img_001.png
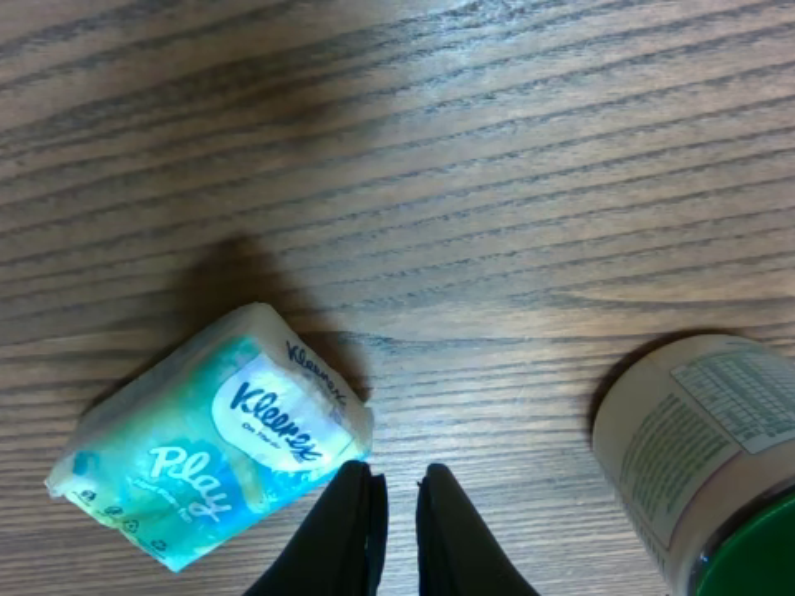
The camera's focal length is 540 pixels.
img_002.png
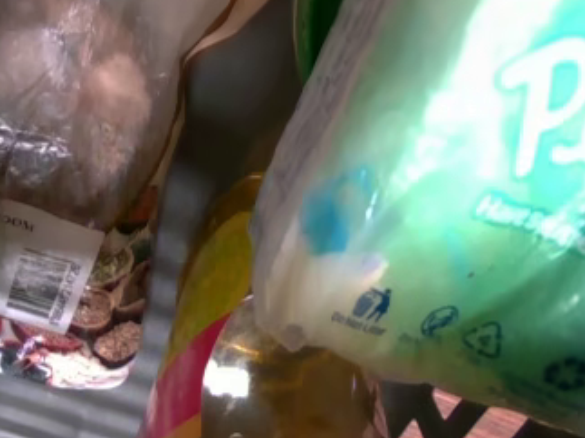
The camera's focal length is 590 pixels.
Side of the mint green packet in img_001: left.
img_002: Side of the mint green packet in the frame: right.
